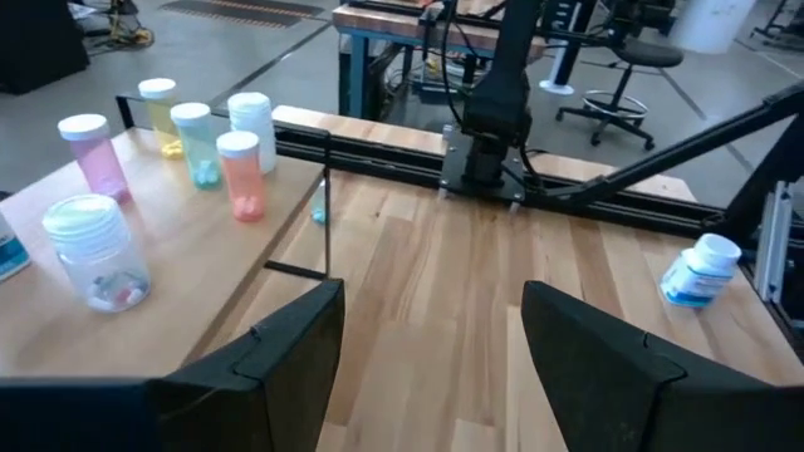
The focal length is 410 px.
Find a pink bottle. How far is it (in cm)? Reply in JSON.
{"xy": [84, 127], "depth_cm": 26.6}
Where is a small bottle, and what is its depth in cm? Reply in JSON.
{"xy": [239, 143], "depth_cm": 26.6}
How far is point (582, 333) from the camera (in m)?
0.077
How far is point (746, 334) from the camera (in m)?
0.455
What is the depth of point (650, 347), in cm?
6.9
